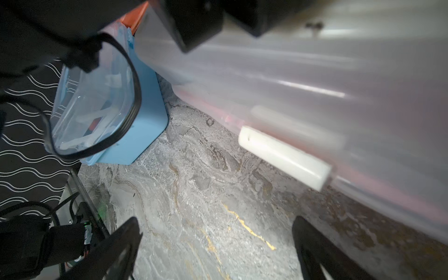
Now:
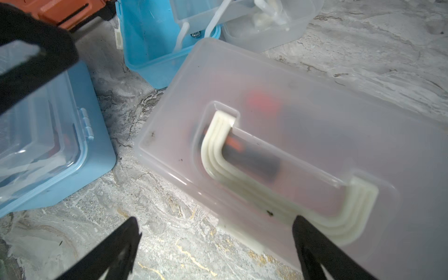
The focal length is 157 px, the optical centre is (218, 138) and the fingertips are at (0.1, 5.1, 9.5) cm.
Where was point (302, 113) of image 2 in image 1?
out of view
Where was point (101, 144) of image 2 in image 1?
[153, 102]
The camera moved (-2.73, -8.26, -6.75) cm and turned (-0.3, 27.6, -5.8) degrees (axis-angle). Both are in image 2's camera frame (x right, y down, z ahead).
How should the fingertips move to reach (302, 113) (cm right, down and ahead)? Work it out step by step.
In image 1: out of view, so can't triangulate
Depth ≈ 13.3 cm
Right of the camera = (x − centre x) × depth / focal length = (302 − 218) × 13.3 / 157 = 7.1 cm
Down from the camera = (y − centre y) × depth / focal length = (113 − 138) × 13.3 / 157 = -2.1 cm
From the fingertips = (right, down, depth) − fingertips = (7.1, -2.1, 13.3) − (0.1, 5.1, 9.5) = (7.0, -7.2, 3.8) cm
Between the fingers? no
